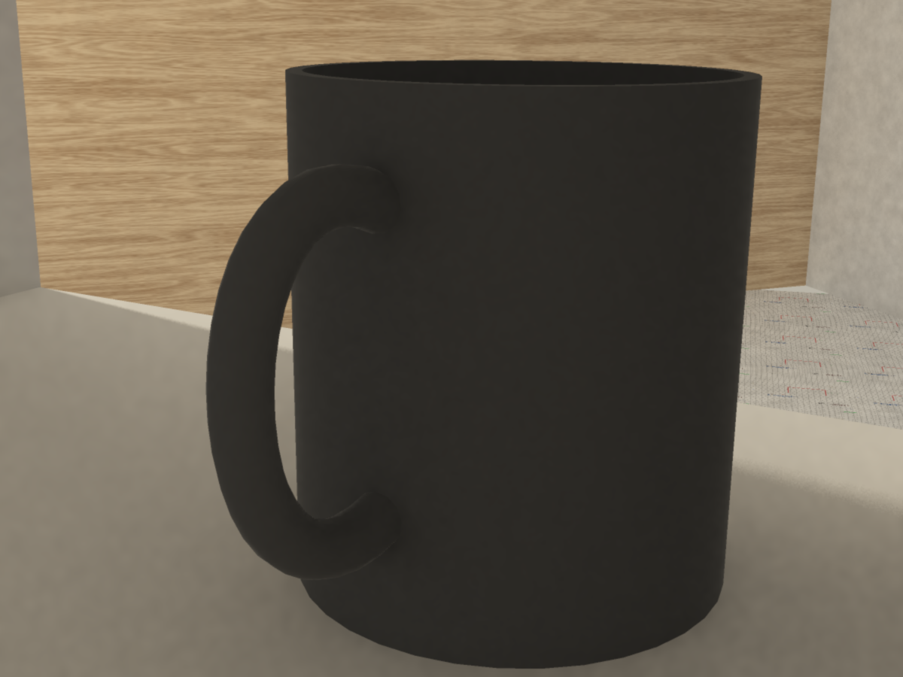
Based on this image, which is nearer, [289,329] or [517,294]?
[517,294]

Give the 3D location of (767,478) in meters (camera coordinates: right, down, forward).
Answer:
(0.077, 0.034, 0.292)

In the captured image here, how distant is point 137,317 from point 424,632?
258 mm

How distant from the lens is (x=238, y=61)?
12.553ft

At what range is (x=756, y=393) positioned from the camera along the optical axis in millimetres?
3487

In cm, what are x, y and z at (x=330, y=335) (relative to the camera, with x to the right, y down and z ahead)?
(-2.1, -0.1, 20.8)

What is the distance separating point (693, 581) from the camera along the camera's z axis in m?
0.218

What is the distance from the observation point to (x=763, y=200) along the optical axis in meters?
4.670

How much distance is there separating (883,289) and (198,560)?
4.492 metres

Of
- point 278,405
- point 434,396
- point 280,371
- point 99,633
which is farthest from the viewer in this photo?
point 280,371

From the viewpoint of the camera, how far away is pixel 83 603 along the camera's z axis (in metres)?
0.229

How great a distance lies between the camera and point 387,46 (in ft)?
13.077

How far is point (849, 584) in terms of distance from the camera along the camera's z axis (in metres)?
0.239

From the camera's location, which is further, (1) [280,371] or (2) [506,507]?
(1) [280,371]

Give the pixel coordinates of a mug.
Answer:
[495,352]

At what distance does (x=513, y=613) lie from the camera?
0.671ft

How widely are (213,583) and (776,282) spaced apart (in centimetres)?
475.7
